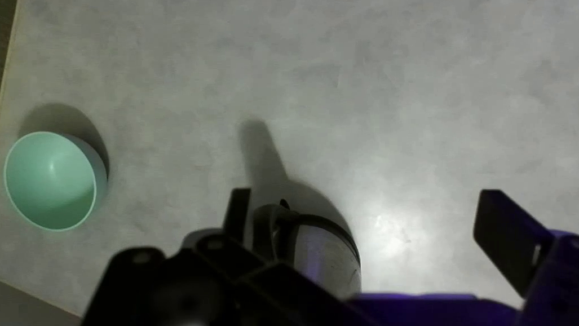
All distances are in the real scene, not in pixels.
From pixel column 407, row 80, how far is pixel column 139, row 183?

43.1 cm

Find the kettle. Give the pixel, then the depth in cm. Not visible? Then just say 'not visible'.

column 326, row 256, 51.2 cm

